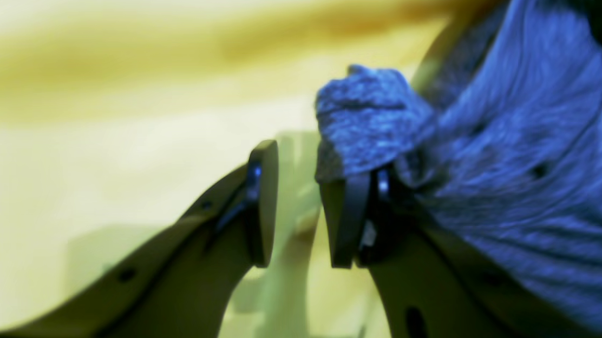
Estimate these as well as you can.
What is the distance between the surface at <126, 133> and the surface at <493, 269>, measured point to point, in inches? roughly 5.5 in
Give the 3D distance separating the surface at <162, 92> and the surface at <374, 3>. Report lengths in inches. roughly 4.7 in
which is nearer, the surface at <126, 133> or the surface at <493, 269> the surface at <493, 269>
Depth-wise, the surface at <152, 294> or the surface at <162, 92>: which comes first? the surface at <152, 294>
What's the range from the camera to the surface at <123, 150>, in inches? roughly 5.1 in
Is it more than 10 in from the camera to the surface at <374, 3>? no
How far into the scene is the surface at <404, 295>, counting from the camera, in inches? roughly 3.1 in
